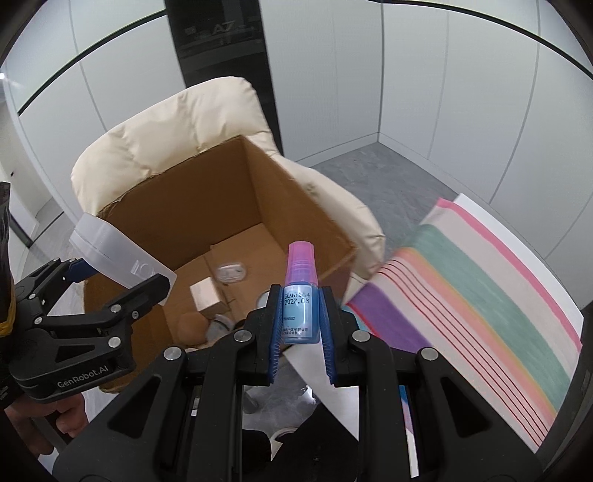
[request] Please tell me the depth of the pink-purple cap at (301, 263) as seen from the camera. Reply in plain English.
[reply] The range from the camera to the pink-purple cap at (301, 263) is 4.9 inches.
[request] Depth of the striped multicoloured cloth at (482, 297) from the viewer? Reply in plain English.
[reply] The range from the camera to the striped multicoloured cloth at (482, 297) is 11.8 inches.
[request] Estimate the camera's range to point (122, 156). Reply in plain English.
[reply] The estimated depth of point (122, 156) from the camera is 15.4 inches.
